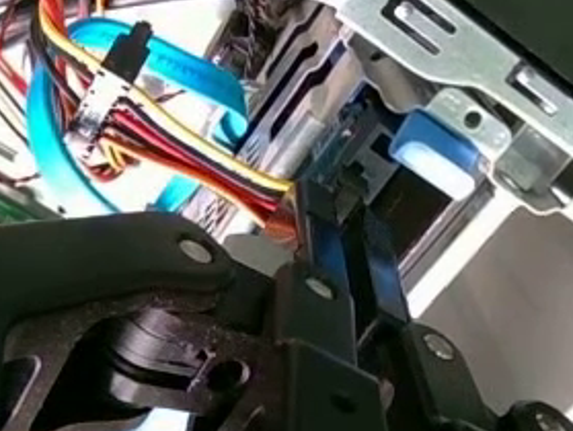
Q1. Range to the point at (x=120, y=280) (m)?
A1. 0.097 m.

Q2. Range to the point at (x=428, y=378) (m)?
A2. 0.114 m.

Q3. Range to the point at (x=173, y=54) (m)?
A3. 0.190 m.

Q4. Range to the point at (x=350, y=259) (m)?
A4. 0.143 m.

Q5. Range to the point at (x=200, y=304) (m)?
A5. 0.107 m.

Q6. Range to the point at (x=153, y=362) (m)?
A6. 0.108 m.

